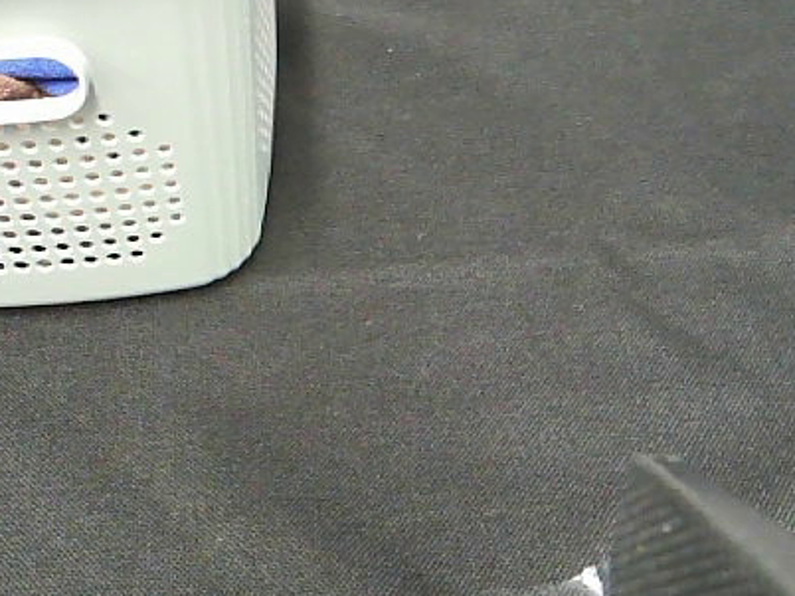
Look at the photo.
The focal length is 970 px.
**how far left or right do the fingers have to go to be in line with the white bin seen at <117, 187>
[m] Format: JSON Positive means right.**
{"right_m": -0.072}

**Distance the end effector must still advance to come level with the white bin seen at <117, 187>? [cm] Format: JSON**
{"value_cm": 29.1}

